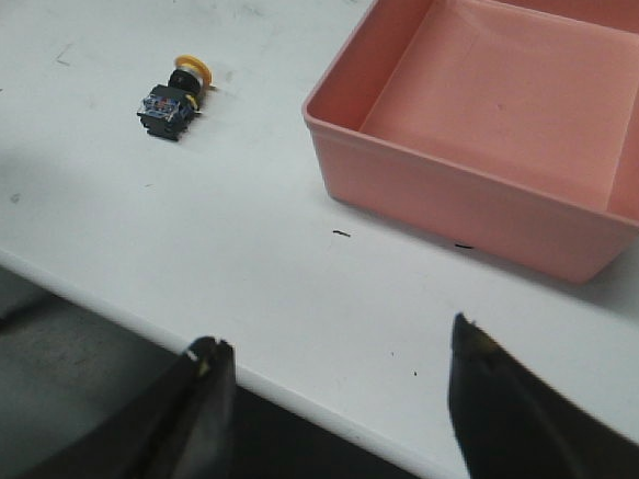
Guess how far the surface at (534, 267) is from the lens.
40.4 cm
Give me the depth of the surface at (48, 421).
114.0 cm
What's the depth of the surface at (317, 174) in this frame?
47.3 cm
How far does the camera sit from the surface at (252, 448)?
108.6 cm
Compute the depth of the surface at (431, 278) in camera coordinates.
41.3 cm
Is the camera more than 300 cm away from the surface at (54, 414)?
no
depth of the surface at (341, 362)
38.5 cm
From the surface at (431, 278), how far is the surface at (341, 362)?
9.5 cm
